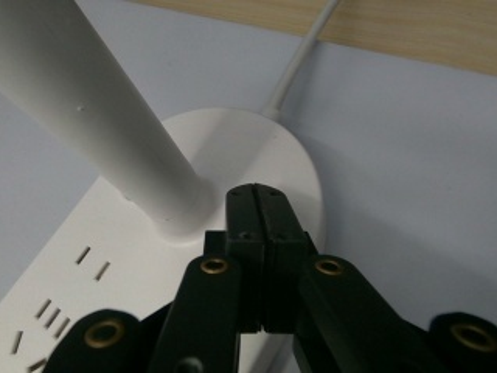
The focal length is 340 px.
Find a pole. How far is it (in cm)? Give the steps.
Pixel: (67, 101)
Edge pixels: (40, 123), (106, 46)
Apparent size = √((106 - 40)² + (123 - 46)²) = 101 px
Physical size ≈ 2.1 cm
Depth = focal length · physical size / apparent size = 340 · 2.1 / 101 = 7.1 cm
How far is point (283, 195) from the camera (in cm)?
9.3
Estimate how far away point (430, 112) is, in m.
0.150
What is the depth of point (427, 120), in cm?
14.9
